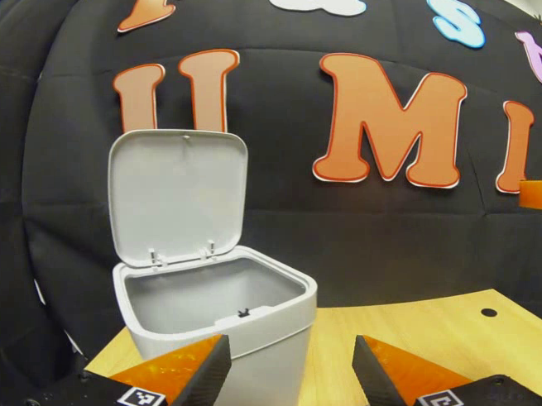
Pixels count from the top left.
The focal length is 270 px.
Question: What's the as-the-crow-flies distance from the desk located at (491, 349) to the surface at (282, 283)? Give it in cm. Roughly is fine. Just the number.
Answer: 58

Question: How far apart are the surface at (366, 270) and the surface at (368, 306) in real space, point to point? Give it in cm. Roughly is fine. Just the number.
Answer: 16

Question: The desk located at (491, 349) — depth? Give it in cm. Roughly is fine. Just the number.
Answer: 38

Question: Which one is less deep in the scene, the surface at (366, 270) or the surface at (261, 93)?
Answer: surface at (261, 93)

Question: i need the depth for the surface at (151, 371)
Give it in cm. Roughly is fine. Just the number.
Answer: 9

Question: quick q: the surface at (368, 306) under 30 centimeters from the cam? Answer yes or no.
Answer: no

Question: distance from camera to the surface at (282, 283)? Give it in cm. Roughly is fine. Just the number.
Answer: 36

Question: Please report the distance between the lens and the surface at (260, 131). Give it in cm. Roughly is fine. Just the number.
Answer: 53

